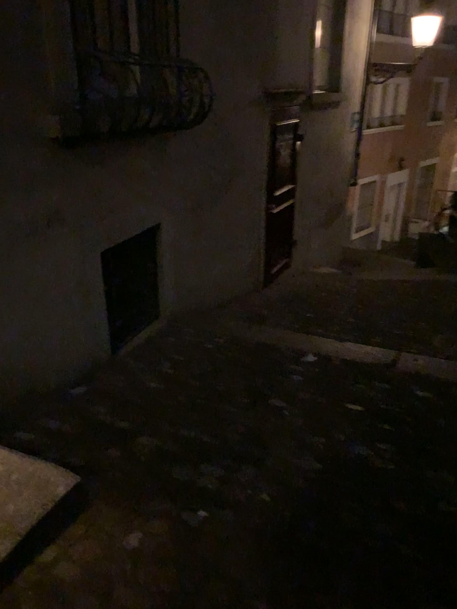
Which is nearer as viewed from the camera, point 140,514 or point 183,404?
point 140,514

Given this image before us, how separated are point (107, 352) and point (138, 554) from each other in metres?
1.74

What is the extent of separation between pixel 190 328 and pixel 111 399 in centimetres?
131

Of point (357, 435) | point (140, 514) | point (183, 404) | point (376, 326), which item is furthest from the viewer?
point (376, 326)

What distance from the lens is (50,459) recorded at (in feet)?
6.56

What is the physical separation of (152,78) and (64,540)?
227 cm

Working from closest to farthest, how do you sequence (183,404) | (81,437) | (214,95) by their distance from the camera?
1. (81,437)
2. (183,404)
3. (214,95)

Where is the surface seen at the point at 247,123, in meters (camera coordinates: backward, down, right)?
(-4.90, -1.69, 0.19)

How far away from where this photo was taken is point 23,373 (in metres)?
2.45

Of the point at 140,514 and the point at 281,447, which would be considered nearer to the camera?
the point at 140,514

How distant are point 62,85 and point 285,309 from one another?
2.81 m

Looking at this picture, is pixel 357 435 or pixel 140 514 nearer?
pixel 140 514

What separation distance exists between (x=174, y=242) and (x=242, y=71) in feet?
5.98

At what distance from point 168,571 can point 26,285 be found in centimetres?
144

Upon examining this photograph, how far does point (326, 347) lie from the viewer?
3.59 metres

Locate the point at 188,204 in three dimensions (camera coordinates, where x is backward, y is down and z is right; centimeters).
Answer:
(-403, -75, -32)

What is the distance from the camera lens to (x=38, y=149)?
7.58 feet

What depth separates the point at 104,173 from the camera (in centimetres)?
288

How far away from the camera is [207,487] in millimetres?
1966

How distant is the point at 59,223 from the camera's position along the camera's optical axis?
101 inches

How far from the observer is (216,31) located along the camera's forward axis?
393 centimetres

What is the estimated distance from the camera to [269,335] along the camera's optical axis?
379 centimetres

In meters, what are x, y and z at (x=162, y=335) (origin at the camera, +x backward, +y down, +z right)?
(-3.68, 0.27, -0.48)
